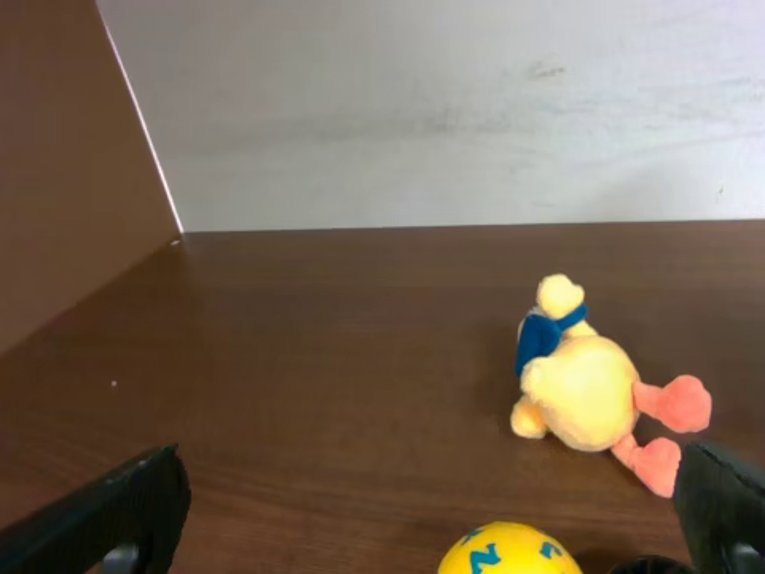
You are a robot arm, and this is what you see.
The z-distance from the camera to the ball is 19.9 cm.
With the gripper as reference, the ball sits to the right.
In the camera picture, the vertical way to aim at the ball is down.
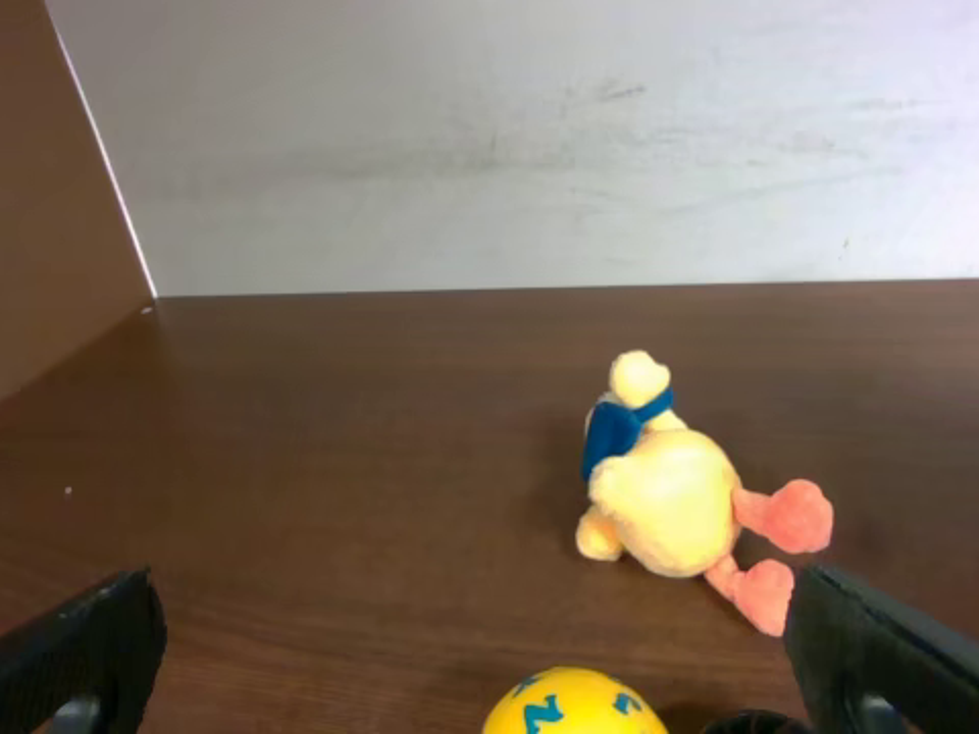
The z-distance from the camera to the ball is 19.9 cm.
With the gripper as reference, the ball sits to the right.
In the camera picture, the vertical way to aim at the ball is down.
